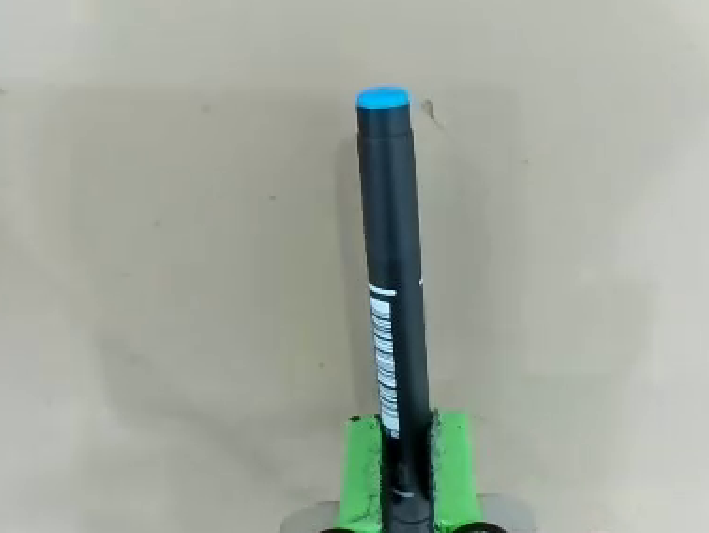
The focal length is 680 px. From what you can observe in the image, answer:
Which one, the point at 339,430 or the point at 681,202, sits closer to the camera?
the point at 681,202

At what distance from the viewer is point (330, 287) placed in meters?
0.147

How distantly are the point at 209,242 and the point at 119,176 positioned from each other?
2.4 centimetres

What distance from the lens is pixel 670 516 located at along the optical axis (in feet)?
0.609

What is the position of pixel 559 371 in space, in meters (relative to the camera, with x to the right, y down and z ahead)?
(0.050, 0.025, 0.159)

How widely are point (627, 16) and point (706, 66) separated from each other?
0.021 metres

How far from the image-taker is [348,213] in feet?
0.456

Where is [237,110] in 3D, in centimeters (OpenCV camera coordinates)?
(-2.3, -3.0, 12.9)

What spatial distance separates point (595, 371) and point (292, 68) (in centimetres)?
10.1

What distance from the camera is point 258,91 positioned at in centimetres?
12.7

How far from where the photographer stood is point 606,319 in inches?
5.98

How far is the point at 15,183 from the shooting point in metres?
0.134

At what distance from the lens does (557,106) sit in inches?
5.08

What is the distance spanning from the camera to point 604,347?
0.155 meters

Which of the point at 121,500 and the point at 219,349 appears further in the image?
the point at 121,500

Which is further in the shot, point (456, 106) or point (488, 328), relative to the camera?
point (488, 328)

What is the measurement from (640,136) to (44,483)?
0.578 ft
